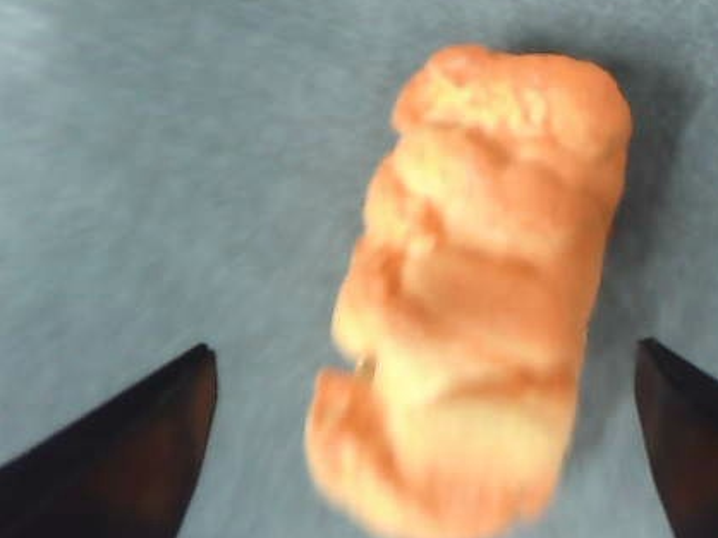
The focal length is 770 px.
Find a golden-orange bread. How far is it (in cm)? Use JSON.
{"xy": [438, 442], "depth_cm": 15.8}
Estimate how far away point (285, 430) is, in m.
0.21
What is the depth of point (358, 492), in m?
0.16
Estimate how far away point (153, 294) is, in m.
0.23
